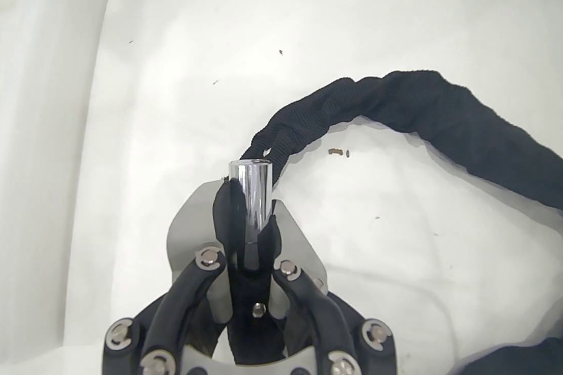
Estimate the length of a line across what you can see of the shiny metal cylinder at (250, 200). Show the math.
Actual size ≈ 4.7 cm
Edge pixels: (250, 159), (250, 269)
Apparent size = 269 - 159 = 110 px
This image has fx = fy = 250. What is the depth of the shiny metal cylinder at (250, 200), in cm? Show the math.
Depth = focal length · actual size / apparent size = 250 · 4.7 / 110 = 10.7 cm
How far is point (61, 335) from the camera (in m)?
0.140
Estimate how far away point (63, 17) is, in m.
0.154
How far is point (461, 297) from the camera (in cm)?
11.7
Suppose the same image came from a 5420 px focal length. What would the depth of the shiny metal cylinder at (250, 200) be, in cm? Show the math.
Depth = focal length · actual size / apparent size = 5420 · 4.7 / 110 = 231.6 cm
